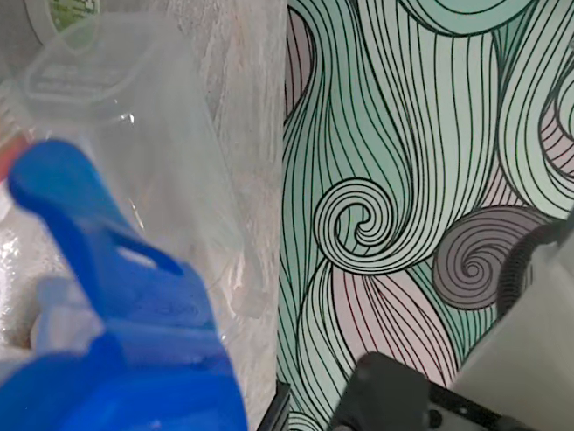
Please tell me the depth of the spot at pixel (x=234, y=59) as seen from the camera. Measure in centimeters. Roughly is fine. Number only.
49

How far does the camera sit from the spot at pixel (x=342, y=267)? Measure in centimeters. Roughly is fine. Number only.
77

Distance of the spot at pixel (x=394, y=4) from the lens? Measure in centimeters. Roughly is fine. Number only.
69

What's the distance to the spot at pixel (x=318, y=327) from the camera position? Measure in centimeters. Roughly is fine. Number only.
80

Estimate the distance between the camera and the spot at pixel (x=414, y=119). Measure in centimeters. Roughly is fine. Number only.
71

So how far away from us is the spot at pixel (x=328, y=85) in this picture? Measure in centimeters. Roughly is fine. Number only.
73

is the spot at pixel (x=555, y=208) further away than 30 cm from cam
yes

